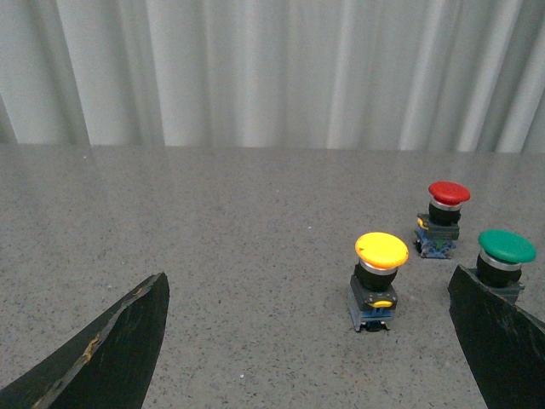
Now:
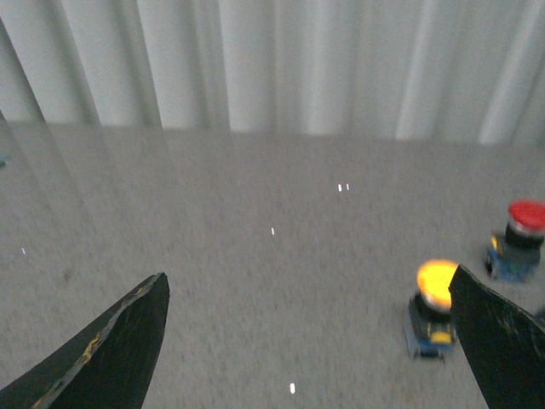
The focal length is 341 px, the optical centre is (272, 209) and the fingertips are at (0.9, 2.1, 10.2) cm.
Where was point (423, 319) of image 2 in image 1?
[365, 290]
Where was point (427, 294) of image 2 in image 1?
[365, 261]
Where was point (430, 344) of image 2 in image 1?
[373, 313]
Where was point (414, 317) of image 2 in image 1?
[356, 290]
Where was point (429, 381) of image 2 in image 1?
[375, 349]
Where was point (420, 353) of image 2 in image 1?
[365, 326]
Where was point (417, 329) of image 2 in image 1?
[360, 299]
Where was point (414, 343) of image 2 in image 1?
[358, 317]
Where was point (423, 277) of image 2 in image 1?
[362, 247]
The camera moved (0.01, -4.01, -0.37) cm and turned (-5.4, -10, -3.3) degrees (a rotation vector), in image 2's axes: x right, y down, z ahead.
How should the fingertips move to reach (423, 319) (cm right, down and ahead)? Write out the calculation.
In image 1: (365, 290)
Lens distortion: small
With the camera's turn undone = (365, 290) rotated by (5.4, 10, 3.3) degrees = (426, 268)
Shift in y = 268 − 319 = -51 px
Pixels from centre = 268 − 209 = 59 px
Depth = (focal length × move down − pixels from centre × move ahead) / shift = (341 × (-4.01) − 59 × (-0.37)) / (-51) = (-1367.41 − (-21.83)) / (-51) = -1345.58 / (-51) = 26.4 cm
Right of the camera ≈ 11.9 cm
Down from the camera ≈ 8.7 cm
From the fingertips = (right, down, depth) − fingertips = (11.9, 8.7, 26.4) − (0.9, 2.1, 10.2) = (11.0, 6.6, 16.2) cm
Would the fingertips close on that exact spot? no
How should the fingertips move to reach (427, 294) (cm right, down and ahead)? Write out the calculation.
In image 1: (365, 261)
Lens distortion: small
With the camera's turn undone = (365, 261) rotated by (5.4, 10, 3.3) degrees = (429, 238)
Shift in y = 238 − 294 = -56 px
Pixels from centre = 238 − 209 = 29 px
Depth = (focal length × move down − pixels from centre × move ahead) / shift = (341 × (-4.01) − 29 × (-0.37)) / (-56) = (-1367.41 − (-10.73)) / (-56) = -1356.68 / (-56) = 24.2 cm
Right of the camera = (x − centre x) × depth / focal length = (427 − 272) × 24.2 / 341 = 11.0 cm
Down from the camera = (y − centre y) × depth / focal length = (294 − 209) × 24.2 / 341 = 6.0 cm
From the fingertips = (right, down, depth) − fingertips = (11.0, 6.0, 24.2) − (0.9, 2.1, 10.2) = (10.1, 3.9, 14.0) cm
Would the fingertips close on that exact spot? no
